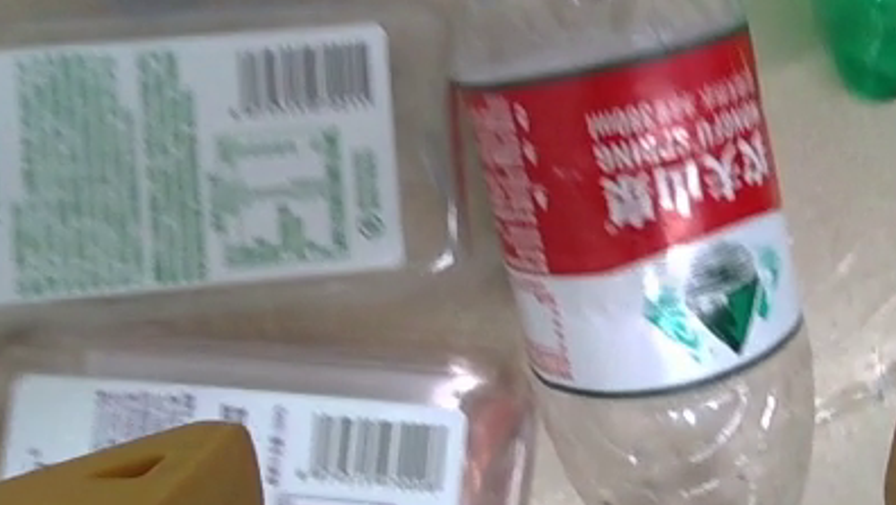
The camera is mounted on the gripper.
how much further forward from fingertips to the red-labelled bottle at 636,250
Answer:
about 7.1 centimetres
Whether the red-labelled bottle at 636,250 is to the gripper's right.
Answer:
yes
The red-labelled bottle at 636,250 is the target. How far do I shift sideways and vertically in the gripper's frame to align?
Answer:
1.3 centimetres to the right / 2.1 centimetres down
